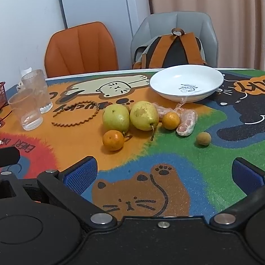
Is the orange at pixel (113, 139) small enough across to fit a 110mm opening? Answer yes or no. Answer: yes
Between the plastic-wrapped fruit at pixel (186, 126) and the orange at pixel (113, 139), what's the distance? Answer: 149mm
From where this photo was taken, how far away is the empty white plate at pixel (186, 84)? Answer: 621mm
